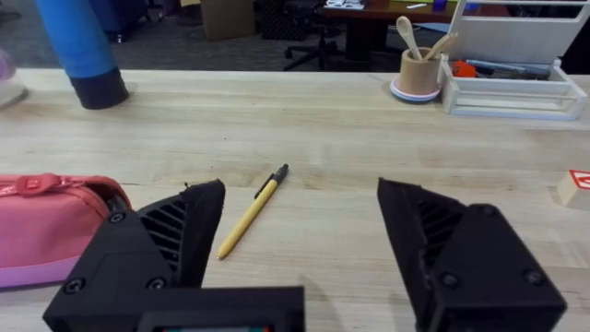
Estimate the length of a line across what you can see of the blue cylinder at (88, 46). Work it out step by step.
Real size ≈ 7.3 cm
Edge pixels: (59, 59), (106, 39)
Size in pixels = sqrt((106 - 59)^2 + (59 - 39)^2) = 51 px
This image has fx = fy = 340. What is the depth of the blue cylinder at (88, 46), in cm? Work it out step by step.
Depth = focal length * real size / size in pixels = 340 * 7.3 / 51 = 48.7 cm
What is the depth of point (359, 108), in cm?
53.5
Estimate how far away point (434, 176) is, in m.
0.413
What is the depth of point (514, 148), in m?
0.454
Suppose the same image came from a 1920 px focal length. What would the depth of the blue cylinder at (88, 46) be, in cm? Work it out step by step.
Depth = focal length * real size / size in pixels = 1920 * 7.3 / 51 = 274.8 cm
